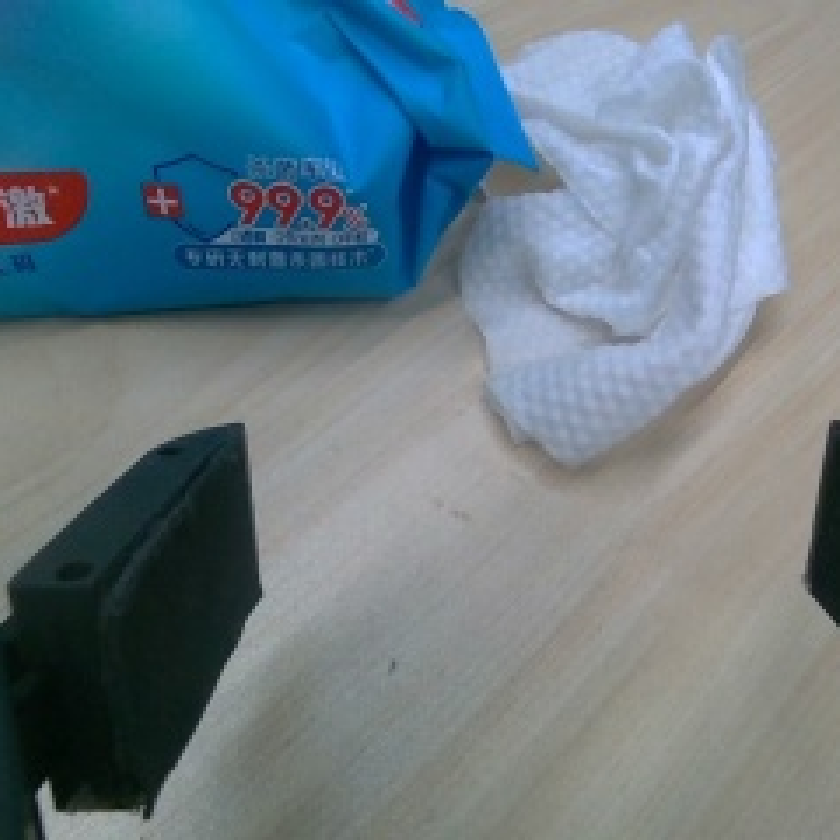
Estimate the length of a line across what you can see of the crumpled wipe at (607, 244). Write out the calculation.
Actual size ≈ 7.4 cm
Edges: (464, 261), (780, 224)
Size in the image = √((780 - 464)² + (261 - 224)²) = 318 px
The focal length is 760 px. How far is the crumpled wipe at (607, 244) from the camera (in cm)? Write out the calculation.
Distance from the camera = focal length · actual size / size in the image = 760 · 7.4 / 318 = 17.7 cm
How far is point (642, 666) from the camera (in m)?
0.14
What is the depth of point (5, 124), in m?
0.13
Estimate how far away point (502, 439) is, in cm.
16.0
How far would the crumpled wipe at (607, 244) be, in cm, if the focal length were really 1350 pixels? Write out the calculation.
Distance from the camera = focal length · actual size / size in the image = 1350 · 7.4 / 318 = 31.4 cm
